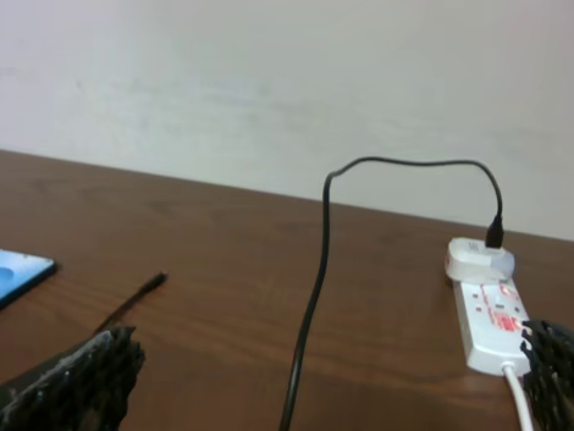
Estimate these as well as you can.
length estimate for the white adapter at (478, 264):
3 in
